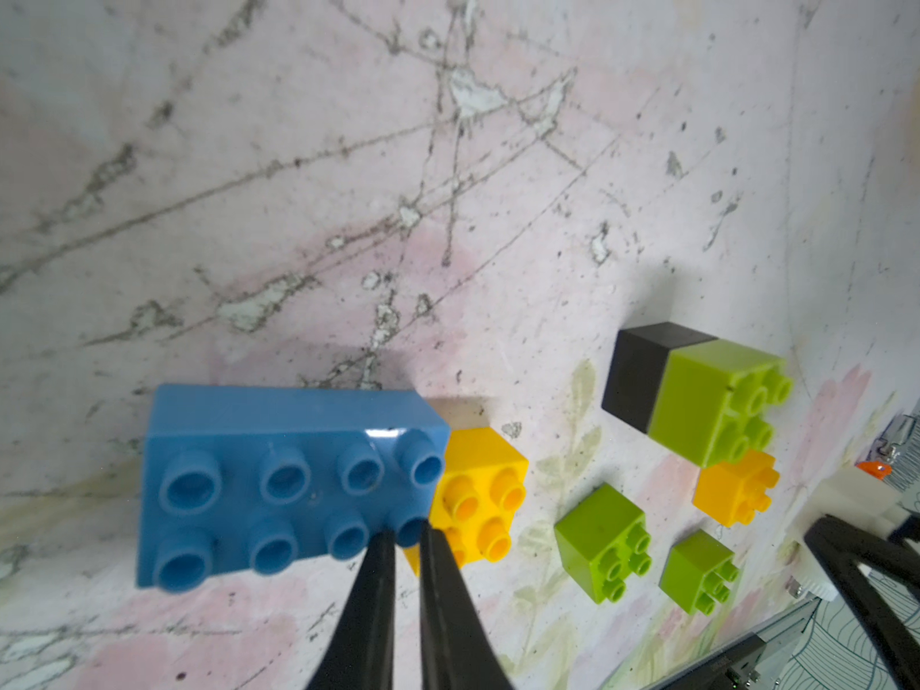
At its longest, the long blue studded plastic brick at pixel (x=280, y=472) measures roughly 5.9 cm.
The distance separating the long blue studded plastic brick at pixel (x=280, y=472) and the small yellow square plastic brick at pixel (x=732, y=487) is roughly 23.2 cm.
